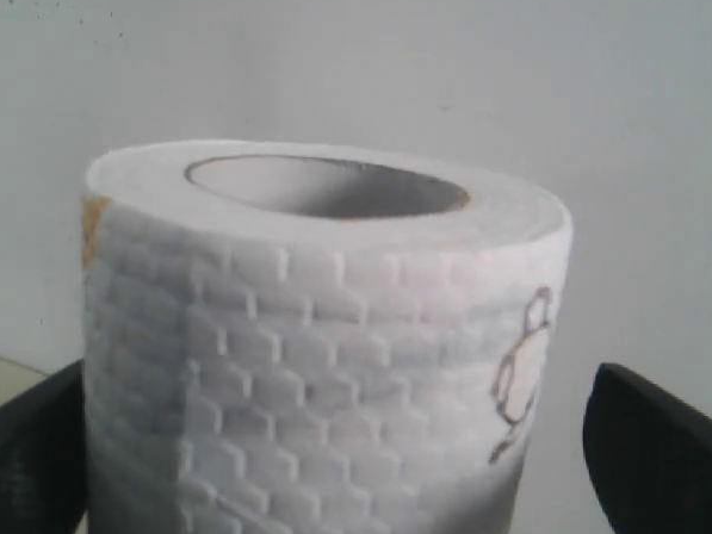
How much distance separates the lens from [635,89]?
256mm

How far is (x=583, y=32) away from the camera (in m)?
0.257

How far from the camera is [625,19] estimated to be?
0.249m

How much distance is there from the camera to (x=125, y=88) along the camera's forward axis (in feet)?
1.198

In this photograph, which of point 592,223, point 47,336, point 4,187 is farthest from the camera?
point 47,336

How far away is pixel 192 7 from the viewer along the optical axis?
330mm

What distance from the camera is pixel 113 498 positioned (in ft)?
0.288

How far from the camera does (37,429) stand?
0.309 feet

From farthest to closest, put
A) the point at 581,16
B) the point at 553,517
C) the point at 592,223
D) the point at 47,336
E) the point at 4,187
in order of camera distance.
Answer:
the point at 47,336 > the point at 4,187 > the point at 553,517 > the point at 592,223 > the point at 581,16

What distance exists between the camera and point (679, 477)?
93 mm

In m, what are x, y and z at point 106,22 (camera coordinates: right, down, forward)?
(-0.152, -0.149, 0.356)

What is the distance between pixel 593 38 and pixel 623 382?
0.198 m

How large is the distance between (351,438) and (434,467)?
13 mm

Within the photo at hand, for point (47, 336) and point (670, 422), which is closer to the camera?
point (670, 422)

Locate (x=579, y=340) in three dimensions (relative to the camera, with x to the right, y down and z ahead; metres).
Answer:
(0.113, 0.037, 0.300)

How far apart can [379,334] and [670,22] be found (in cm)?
24.1

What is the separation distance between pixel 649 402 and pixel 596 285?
0.653 feet

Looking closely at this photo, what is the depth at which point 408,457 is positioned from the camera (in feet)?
0.257

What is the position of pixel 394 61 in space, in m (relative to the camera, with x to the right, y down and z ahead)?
(0.019, -0.104, 0.294)

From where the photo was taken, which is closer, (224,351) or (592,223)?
(224,351)

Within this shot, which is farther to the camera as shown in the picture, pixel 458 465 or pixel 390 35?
pixel 390 35

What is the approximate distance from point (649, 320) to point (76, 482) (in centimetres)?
25.9
